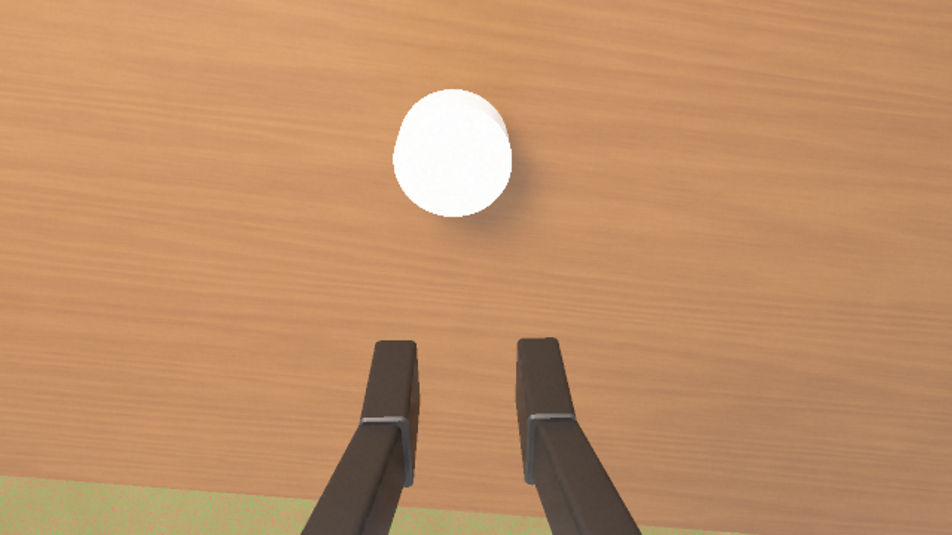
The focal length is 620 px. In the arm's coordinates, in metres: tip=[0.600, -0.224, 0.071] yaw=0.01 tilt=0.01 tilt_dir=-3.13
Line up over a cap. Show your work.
Cap: pixel (452, 153)
Spot straight below the gripper: (465, 157)
Error right in the image ≈ -0.005 m
Error up in the image ≈ 0.002 m
Image right, in the arm's axes = (cos(yaw), sin(yaw)) = (cos(0.01), sin(0.01)) = (1.000, 0.010)
Image up, in the arm's axes = (-sin(yaw), cos(yaw)) = (-0.010, 1.000)
Move = error right * image right + error up * image up = -0.005 * (1.000, 0.010) + 0.002 * (-0.010, 1.000) = (-0.005, 0.002) m
Goal = tip + move = (0.600, -0.224) + (-0.005, 0.002) = (0.595, -0.222) m
Length of the move = sqrt((-0.005)^2 + 0.002^2) = 0.005 m
Lined up before moving (within 0.02 m)? 0.005 < 0.02, so yes
